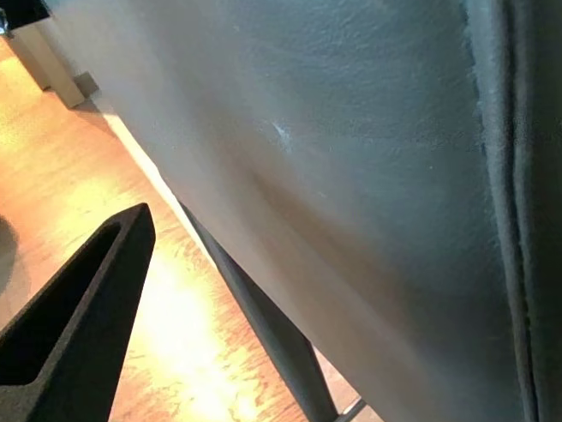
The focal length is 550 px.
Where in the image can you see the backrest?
(330,140)

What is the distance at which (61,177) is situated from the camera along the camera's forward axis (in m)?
1.680

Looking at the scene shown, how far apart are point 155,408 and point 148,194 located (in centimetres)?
62.6

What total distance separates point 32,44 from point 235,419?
59.52 inches

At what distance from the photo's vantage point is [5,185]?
1790mm

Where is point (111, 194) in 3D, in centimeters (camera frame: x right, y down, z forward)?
(-44.1, -4.2, 150.0)

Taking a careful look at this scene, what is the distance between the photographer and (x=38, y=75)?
210.8 centimetres

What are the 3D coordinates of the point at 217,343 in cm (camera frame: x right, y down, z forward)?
(-11.3, 23.9, 100.1)

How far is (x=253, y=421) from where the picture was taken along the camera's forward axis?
0.863 metres

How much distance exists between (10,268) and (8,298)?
0.113 m

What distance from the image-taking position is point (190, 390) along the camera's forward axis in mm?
948

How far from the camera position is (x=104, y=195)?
1509mm

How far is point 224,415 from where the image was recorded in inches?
35.07

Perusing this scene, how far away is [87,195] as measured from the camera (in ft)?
5.067
